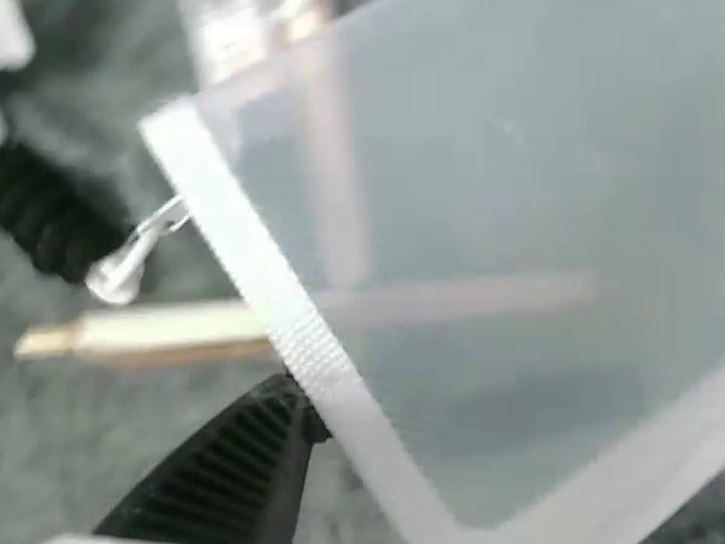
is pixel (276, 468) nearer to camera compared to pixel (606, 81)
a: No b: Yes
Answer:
b: Yes
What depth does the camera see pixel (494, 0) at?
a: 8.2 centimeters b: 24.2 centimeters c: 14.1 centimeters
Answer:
c: 14.1 centimeters
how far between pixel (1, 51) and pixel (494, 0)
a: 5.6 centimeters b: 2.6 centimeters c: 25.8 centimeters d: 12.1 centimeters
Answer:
d: 12.1 centimeters
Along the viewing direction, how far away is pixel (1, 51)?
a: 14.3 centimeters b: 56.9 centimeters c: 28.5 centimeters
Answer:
a: 14.3 centimeters
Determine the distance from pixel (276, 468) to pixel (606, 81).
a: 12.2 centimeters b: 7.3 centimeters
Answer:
a: 12.2 centimeters
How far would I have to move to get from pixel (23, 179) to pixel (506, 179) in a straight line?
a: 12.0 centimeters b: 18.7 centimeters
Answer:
a: 12.0 centimeters
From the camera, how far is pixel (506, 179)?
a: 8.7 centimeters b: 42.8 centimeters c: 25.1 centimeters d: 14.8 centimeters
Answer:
d: 14.8 centimeters
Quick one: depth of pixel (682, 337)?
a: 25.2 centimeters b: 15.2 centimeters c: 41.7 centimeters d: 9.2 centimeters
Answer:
b: 15.2 centimeters
